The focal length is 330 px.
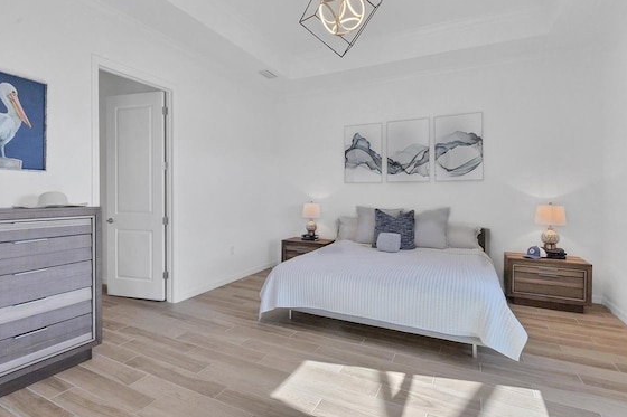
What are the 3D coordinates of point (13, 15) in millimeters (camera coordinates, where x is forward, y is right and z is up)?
(2281, -2077, 1345)

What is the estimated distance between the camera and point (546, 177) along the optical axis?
3.84m

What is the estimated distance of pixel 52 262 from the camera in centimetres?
215

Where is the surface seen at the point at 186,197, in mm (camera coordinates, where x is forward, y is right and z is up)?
(3770, -1436, 130)

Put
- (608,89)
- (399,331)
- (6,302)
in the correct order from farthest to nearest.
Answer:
(608,89) > (399,331) > (6,302)

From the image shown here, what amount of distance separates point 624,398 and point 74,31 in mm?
4516

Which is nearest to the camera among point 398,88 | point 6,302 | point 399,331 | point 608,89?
point 6,302

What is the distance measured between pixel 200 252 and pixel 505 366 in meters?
3.20

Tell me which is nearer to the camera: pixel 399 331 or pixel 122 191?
pixel 399 331

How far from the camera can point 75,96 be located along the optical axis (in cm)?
265

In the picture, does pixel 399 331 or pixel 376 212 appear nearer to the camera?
pixel 399 331

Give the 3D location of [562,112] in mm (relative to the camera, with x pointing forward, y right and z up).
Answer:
(3765, 2841, 1101)

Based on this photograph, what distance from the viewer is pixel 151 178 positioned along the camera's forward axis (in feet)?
11.9

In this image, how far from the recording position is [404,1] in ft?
10.6

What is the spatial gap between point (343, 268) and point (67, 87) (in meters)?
2.65

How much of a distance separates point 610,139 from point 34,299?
16.9ft

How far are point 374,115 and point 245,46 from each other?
1.98 m

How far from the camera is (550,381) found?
210 centimetres

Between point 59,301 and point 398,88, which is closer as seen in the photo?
point 59,301

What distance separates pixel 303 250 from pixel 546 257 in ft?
9.26

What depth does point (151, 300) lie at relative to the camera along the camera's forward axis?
3.70m

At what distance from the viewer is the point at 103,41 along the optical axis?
112 inches

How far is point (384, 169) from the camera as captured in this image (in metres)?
4.65
